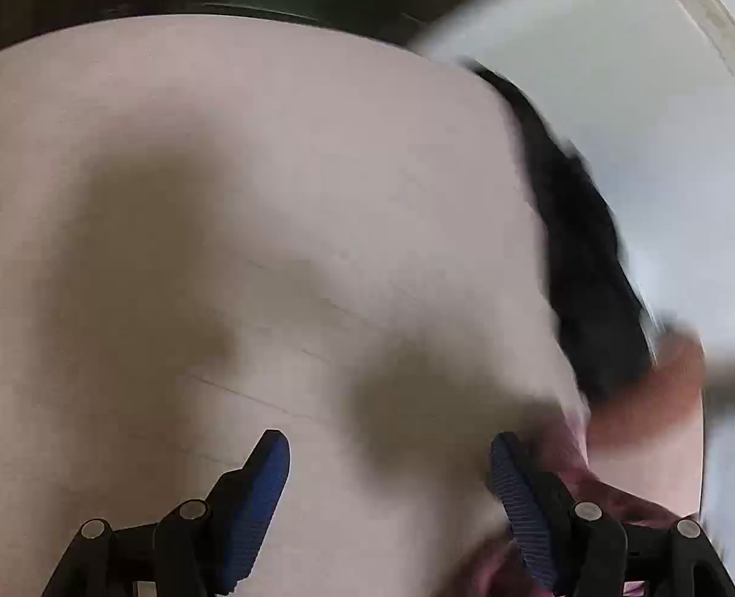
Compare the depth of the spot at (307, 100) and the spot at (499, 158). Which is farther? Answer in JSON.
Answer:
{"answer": "spot at (499, 158)"}
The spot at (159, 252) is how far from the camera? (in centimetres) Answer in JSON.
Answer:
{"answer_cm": 13.9}
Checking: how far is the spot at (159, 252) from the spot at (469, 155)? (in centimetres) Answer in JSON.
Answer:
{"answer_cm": 29.5}
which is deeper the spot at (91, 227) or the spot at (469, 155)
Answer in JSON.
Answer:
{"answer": "spot at (469, 155)"}
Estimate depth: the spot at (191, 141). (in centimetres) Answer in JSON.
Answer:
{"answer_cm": 15.7}
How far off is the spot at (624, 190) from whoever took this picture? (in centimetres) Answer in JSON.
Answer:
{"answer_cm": 63.9}
